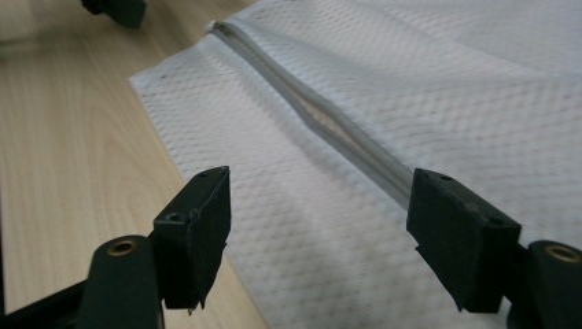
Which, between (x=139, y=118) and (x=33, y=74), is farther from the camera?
(x=33, y=74)

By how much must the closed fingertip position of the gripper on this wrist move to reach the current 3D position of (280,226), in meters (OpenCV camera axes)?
(-0.014, 0.023, 0.031)

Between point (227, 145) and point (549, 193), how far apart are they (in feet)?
0.532

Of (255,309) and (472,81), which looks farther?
(472,81)

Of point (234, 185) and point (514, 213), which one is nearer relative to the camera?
point (514, 213)

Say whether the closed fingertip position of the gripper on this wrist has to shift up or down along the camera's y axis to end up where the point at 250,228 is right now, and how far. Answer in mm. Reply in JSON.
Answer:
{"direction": "down", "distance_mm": 25}

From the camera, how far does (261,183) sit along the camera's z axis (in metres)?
0.159

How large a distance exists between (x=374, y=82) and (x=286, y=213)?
0.092m

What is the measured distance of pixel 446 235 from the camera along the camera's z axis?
3.07 inches

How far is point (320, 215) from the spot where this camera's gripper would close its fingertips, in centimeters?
3.7

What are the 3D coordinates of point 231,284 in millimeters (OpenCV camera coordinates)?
(-26, 53, 131)

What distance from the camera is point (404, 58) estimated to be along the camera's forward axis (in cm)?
19.7

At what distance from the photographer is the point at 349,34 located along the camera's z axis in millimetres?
220

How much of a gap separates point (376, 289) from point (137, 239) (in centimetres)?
9.5

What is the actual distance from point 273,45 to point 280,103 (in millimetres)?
48

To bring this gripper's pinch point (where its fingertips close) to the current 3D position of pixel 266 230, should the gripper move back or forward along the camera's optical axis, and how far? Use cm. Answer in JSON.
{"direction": "forward", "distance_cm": 3.1}

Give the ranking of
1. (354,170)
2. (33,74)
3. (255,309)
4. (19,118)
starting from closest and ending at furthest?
(255,309), (354,170), (19,118), (33,74)

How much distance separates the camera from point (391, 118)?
0.156 m

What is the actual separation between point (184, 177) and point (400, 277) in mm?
121

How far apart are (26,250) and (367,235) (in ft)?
0.580

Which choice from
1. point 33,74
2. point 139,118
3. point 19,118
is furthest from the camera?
point 33,74

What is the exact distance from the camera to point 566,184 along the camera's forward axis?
13.3cm

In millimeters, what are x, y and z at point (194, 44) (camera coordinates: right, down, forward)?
(-80, -99, 246)

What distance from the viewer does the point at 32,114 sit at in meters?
0.225

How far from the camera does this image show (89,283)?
5.5cm

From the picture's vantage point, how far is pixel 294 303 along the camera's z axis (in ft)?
0.404

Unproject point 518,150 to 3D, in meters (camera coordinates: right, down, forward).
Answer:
(0.112, -0.007, 0.146)
